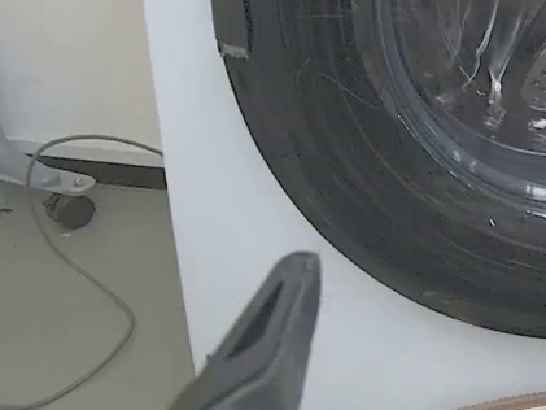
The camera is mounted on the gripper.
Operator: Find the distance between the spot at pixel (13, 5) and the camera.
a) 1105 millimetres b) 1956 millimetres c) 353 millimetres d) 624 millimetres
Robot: a) 1105 millimetres
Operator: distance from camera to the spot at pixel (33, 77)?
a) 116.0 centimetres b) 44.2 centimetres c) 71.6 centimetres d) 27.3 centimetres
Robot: a) 116.0 centimetres
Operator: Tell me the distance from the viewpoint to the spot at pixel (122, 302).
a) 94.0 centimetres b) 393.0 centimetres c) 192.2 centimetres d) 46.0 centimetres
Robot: a) 94.0 centimetres
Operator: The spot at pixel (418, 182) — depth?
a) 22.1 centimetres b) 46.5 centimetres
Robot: b) 46.5 centimetres
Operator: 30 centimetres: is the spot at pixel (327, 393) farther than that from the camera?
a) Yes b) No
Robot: a) Yes
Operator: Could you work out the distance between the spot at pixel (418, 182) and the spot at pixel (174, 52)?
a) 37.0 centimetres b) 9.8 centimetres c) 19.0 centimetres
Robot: c) 19.0 centimetres
